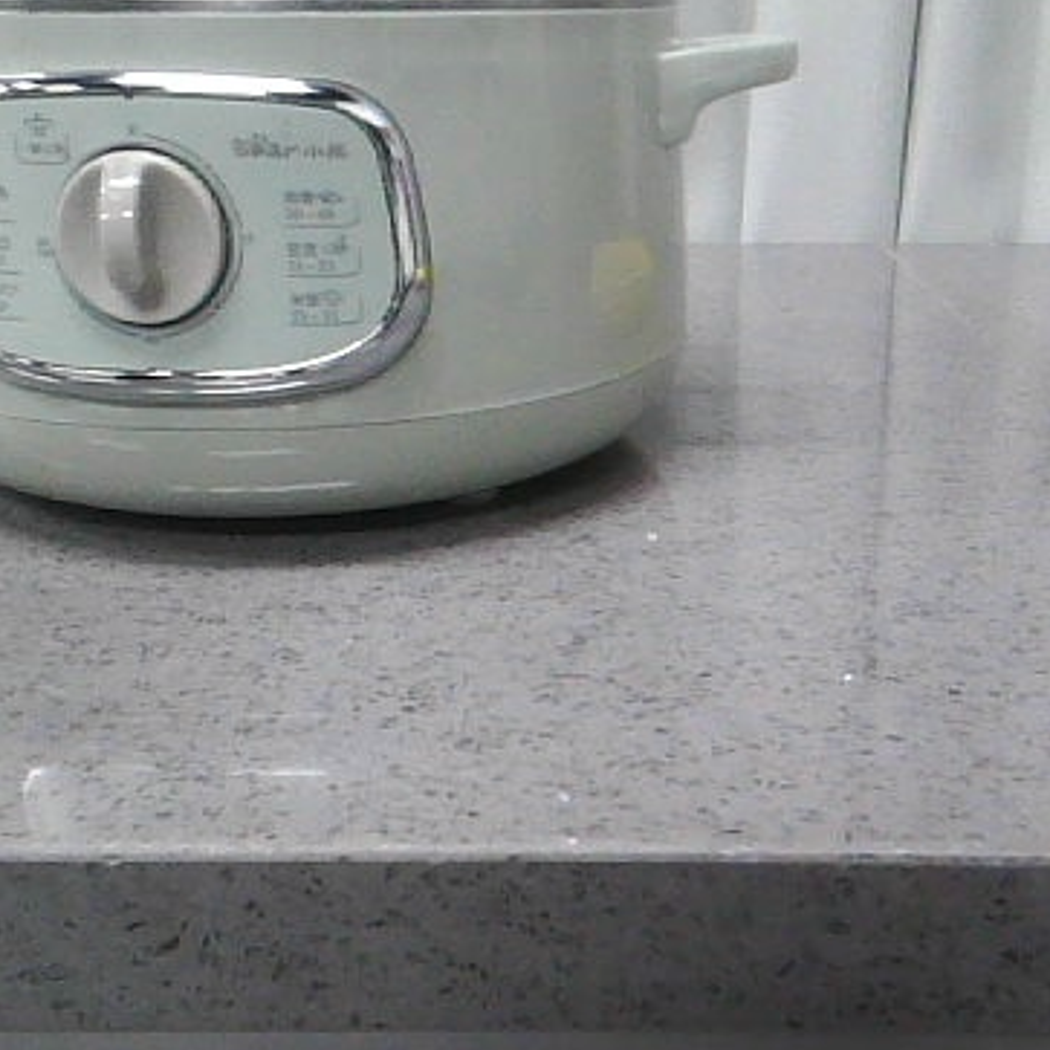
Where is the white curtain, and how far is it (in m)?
(929, 96), 0.801 m
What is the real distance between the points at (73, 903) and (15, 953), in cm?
1.6
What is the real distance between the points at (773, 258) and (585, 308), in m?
0.486
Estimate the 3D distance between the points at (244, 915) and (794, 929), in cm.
9.8
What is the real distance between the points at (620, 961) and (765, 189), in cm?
65.3
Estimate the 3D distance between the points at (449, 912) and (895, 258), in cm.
67.0
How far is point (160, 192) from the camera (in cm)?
32.1
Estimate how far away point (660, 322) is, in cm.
41.2
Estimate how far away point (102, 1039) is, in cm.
29.0
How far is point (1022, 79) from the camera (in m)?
0.814
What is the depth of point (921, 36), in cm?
79.3
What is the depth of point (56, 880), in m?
0.252
